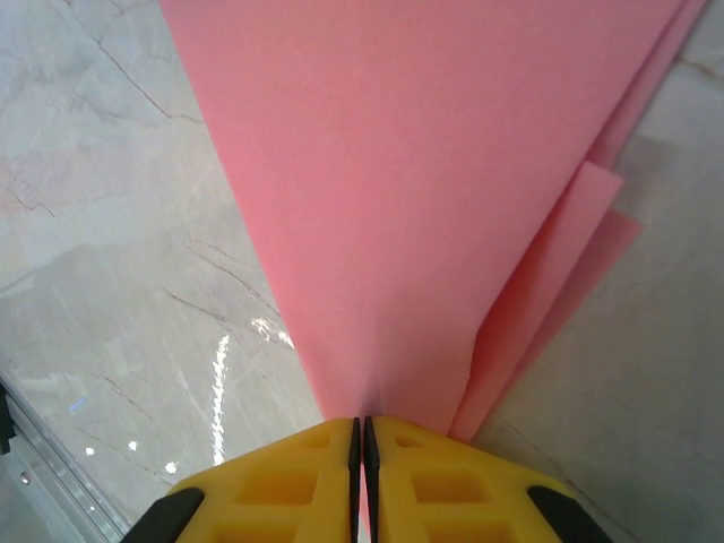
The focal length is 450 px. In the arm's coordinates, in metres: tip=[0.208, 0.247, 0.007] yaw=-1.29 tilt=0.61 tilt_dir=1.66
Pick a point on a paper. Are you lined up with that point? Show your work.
Paper: pixel (396, 170)
Going straight down, the gripper lands at: (364, 439)
Error right in the picture ≈ 0.009 m
Error up in the picture ≈ 0.056 m
Picture right, in the arm's axes = (cos(yaw), sin(yaw)) = (cos(-1.29), sin(-1.29)) = (0.277, -0.961)
Picture up, in the arm's axes = (-sin(yaw), cos(yaw)) = (0.961, 0.277)
Move = error right × picture right + error up × picture up = 0.009 × (0.277, -0.961) + 0.056 × (0.961, 0.277) = (0.056, 0.007) m
Target = tip + move = (0.208, 0.247) + (0.056, 0.007) = (0.264, 0.254) m
Distance to move = √(0.056² + 0.007²) = 0.056 m
Lined up (within 0.02 m)? 0.056 ≥ 0.02, so no
